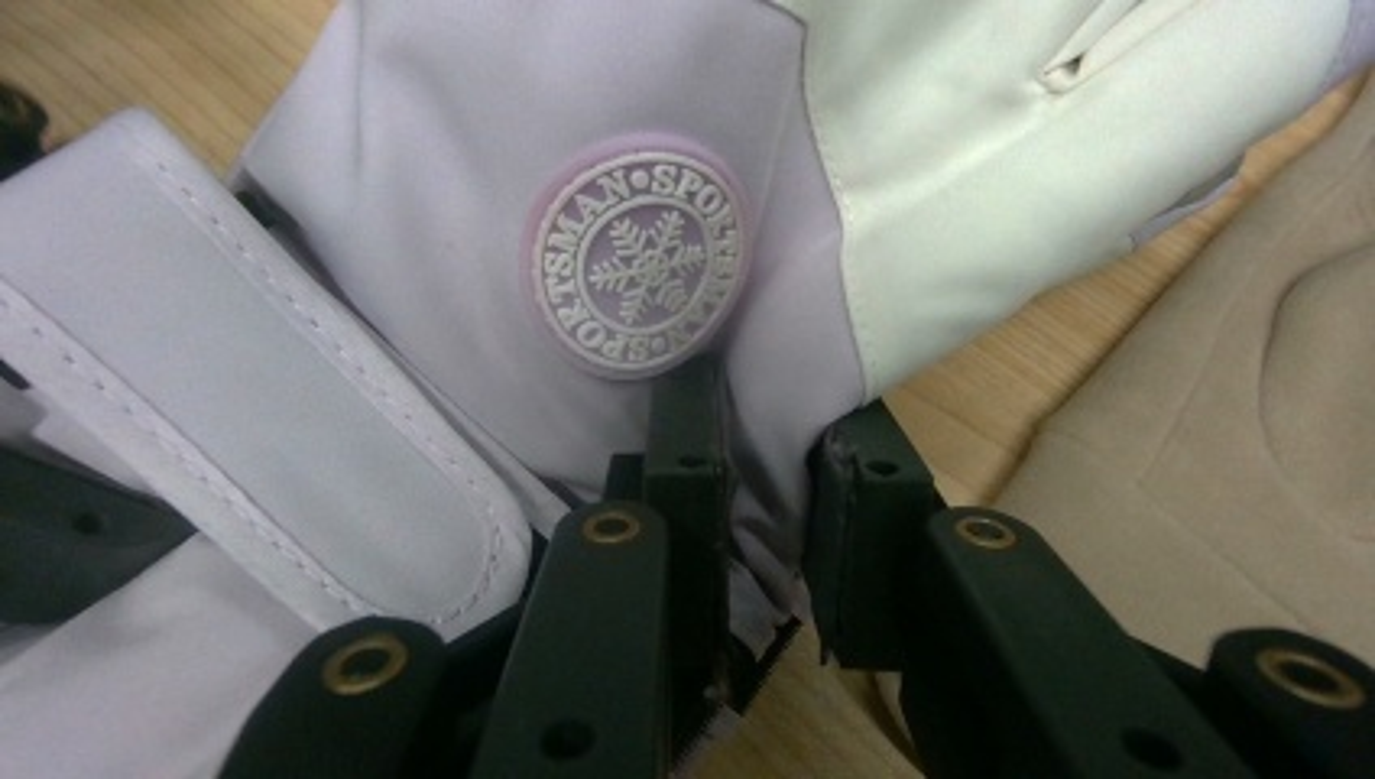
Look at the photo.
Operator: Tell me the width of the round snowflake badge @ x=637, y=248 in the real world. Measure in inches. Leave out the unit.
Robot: 1.1
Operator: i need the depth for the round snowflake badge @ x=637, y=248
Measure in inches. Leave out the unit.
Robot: 3.3
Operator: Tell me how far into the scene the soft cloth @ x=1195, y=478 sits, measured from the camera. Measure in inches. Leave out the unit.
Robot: 5.4
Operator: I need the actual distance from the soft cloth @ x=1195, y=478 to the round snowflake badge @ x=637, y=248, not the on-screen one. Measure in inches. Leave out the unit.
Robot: 4.9
